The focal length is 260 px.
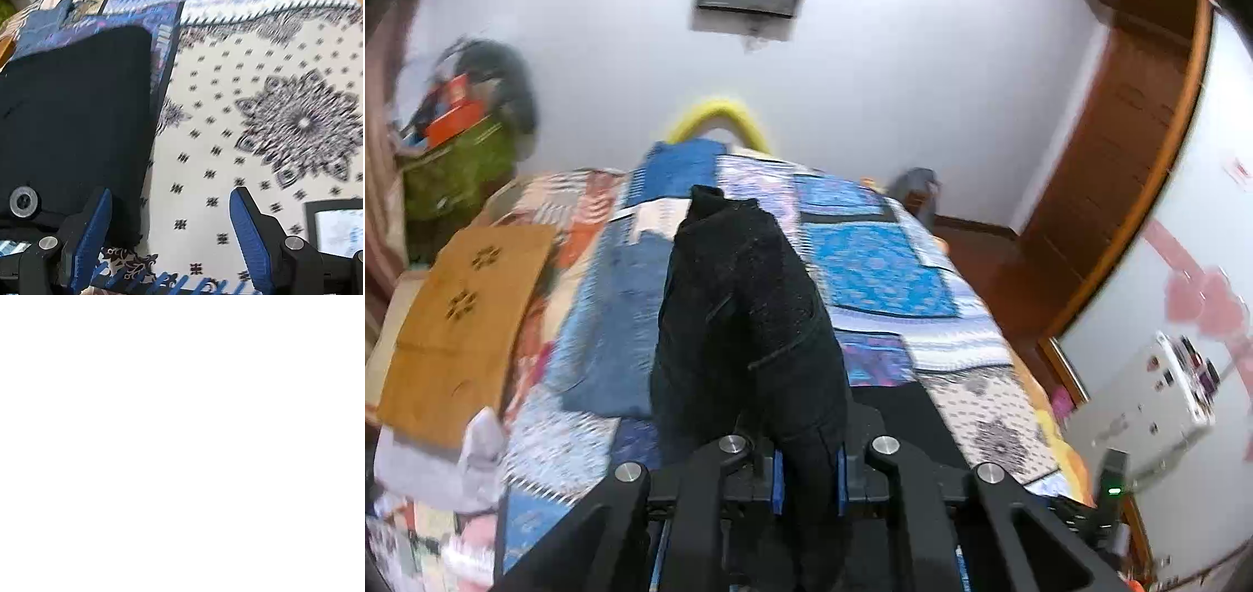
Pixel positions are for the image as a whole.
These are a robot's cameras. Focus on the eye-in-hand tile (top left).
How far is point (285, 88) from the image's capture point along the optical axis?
0.19 m

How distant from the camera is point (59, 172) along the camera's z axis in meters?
0.14

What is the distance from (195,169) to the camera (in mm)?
160

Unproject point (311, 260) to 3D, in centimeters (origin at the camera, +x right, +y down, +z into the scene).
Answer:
(4.1, 3.6, 6.8)

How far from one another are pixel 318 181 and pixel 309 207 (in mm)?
19

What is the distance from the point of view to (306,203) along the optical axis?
13.8 cm

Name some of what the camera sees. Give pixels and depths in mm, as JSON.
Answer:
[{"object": "patchwork bedspread", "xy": [302, 120], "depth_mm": 174}]

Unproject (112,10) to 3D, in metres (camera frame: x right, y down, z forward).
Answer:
(-0.100, -0.202, 0.331)

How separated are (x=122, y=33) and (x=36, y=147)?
0.463 feet

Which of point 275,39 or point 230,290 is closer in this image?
point 230,290

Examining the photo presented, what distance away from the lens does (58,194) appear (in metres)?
0.13

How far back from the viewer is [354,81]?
0.578 feet

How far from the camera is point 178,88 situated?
0.21m

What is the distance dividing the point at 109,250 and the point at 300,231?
0.342 ft

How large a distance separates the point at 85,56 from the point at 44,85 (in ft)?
0.15

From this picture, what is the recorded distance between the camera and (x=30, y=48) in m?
0.46

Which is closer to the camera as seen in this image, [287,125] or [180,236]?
[180,236]

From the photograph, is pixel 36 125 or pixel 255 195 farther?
pixel 36 125
